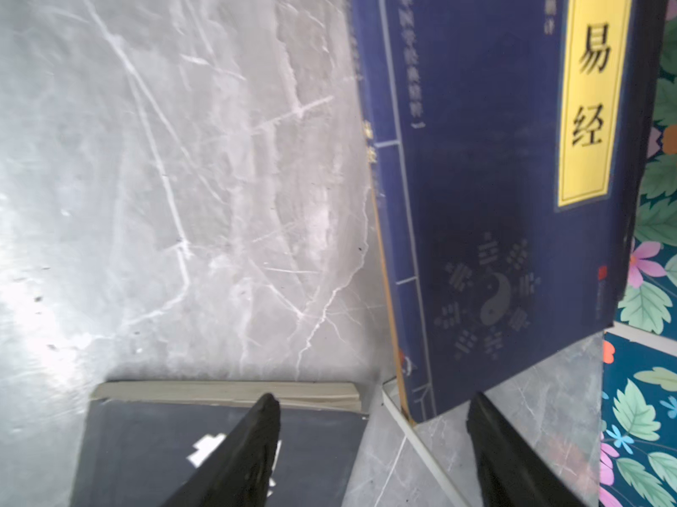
Now find how far the surface at (491, 351) is from the surface at (36, 38). Use centimetres.

23.6

distance from camera to the surface at (419, 419) in centimetres?

12.8

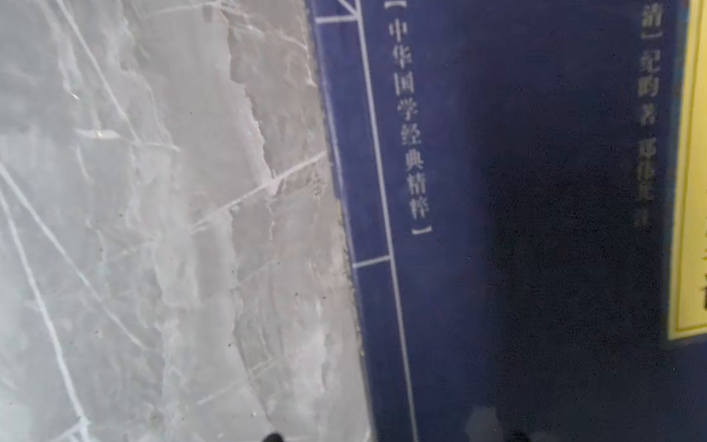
Now find how far the surface at (89, 314) is from the surface at (249, 340). Use centimetres.

5.0

distance from camera to the surface at (260, 132) in centimetres?

15.1

